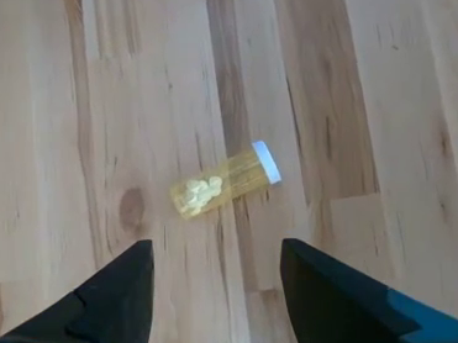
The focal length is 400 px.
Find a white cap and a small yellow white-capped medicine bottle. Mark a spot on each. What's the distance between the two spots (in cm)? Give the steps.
White cap: pixel (261, 149), depth ~ 22.8 cm
Small yellow white-capped medicine bottle: pixel (247, 172), depth ~ 24.8 cm
Offset across the image ~ 1.3 cm
Depth offset = 24.8 - 22.8 = 2.0 cm
Distance = sqrt(offset across the image**2 + depth offset**2) = sqrt(1.3**2 + 2.0**2) = 2.4 cm
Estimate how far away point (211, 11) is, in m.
0.265
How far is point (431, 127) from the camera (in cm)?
23.5
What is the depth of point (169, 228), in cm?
25.4
